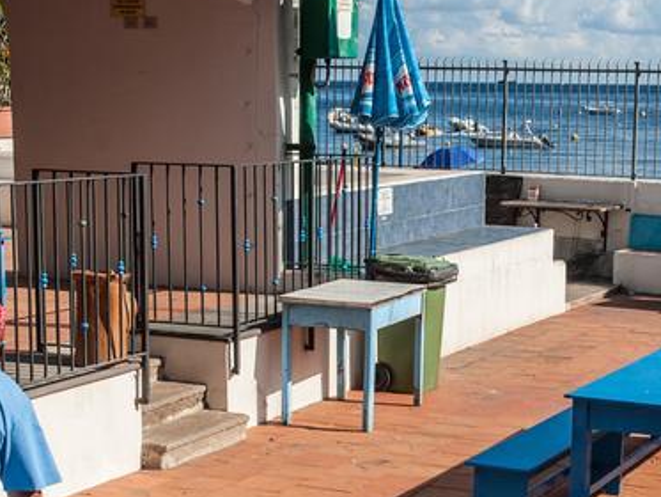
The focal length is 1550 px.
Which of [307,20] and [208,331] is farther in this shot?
[307,20]

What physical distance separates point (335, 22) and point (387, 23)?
919 mm

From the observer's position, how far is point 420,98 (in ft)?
40.1

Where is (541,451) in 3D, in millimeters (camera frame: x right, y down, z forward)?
(962, 925, 7004)

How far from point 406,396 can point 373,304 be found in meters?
1.47

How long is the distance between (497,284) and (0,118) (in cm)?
1005

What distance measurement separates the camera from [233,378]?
30.9 feet

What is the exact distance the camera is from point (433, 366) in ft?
35.0

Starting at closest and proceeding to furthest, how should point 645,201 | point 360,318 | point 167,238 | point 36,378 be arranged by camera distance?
point 36,378
point 360,318
point 167,238
point 645,201

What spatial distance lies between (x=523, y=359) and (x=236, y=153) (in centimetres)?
281

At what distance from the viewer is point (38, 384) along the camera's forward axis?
25.5ft

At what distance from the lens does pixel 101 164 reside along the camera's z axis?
11.7 meters

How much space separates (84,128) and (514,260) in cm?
396

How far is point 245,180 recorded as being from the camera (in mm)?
11041

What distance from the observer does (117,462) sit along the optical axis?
8.39 metres

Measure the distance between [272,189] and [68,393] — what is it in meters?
3.30

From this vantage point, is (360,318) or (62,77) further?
(62,77)

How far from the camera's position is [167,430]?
8.88 metres

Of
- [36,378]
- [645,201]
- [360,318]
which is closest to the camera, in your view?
[36,378]

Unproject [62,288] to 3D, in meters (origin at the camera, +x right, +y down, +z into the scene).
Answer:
(-1.88, 0.29, 11.10)

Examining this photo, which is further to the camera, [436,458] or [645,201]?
[645,201]

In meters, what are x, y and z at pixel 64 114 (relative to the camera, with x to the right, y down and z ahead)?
(-1.96, -0.98, 11.79)

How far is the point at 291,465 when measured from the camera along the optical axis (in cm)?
869
